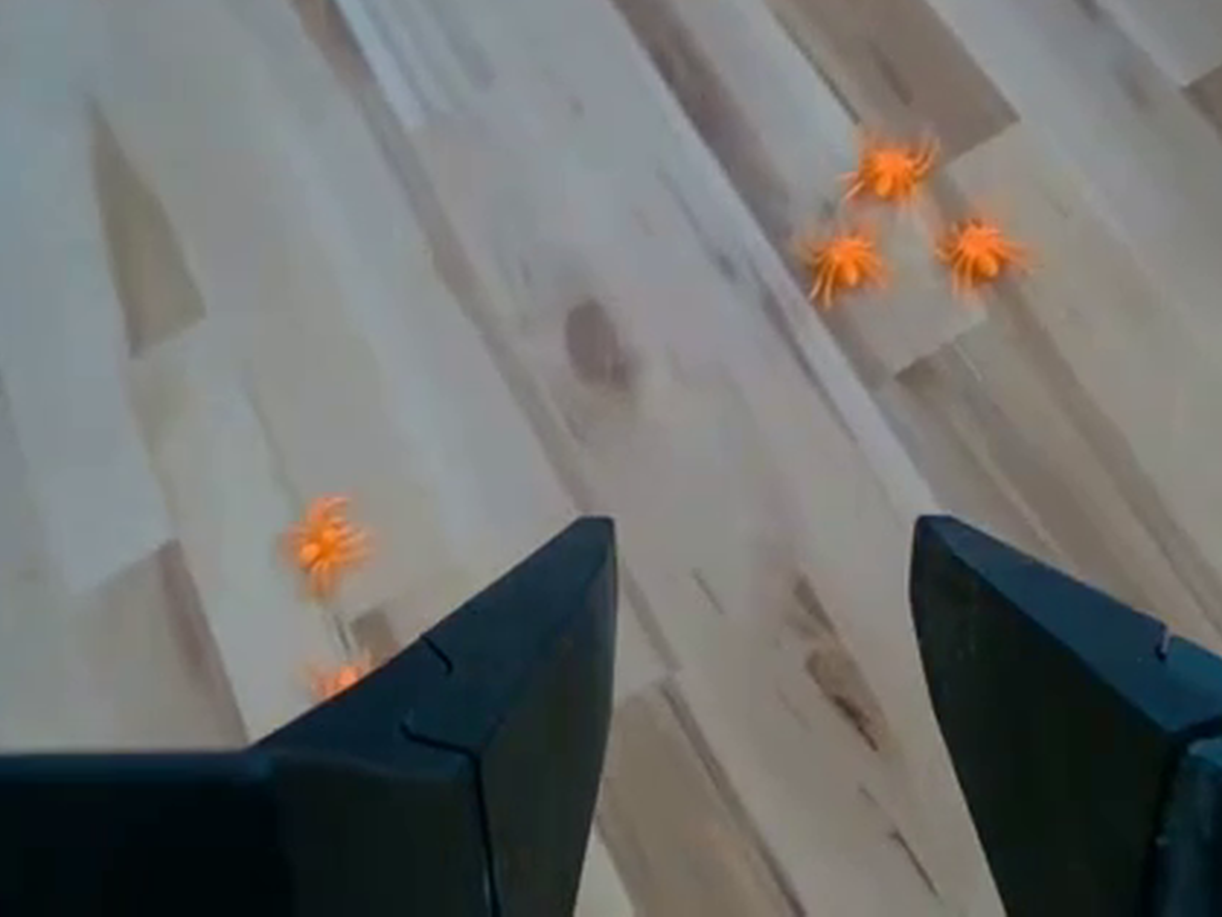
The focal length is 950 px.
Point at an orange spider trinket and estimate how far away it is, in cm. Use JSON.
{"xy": [842, 257], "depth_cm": 29.7}
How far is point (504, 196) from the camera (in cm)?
32.6
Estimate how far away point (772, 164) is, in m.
0.310
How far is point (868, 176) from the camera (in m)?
0.303
